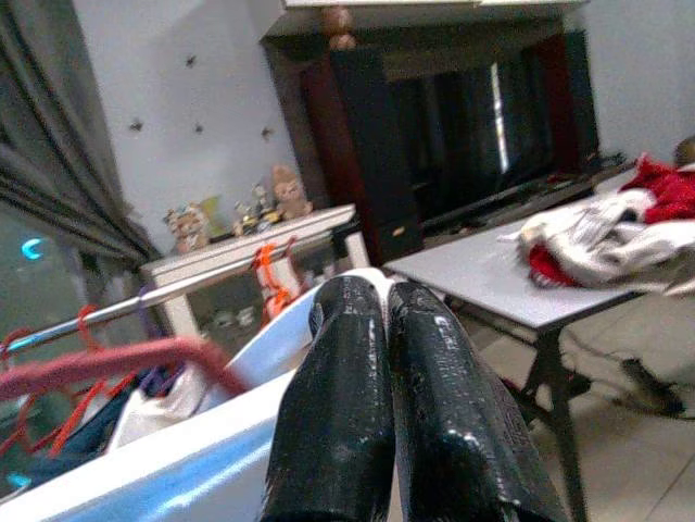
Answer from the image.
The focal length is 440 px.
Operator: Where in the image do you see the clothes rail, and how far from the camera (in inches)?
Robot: [185, 285], 23 inches
